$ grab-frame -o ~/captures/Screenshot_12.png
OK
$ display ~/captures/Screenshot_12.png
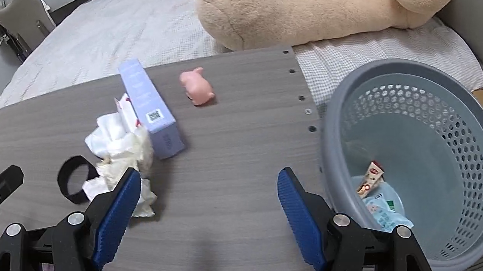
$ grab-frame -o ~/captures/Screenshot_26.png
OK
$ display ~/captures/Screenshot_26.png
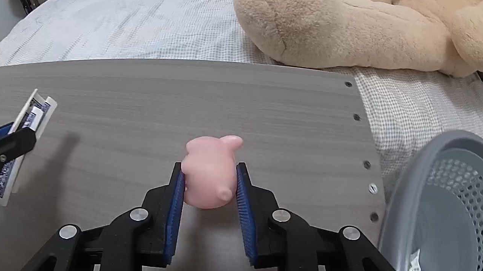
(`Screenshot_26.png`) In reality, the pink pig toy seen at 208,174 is 2.6 centimetres wide.
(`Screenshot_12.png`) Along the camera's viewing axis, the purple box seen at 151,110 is 23.1 centimetres out.
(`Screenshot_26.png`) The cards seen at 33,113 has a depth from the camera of 14.7 centimetres.
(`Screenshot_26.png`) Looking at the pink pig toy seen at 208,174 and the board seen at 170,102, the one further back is the board.
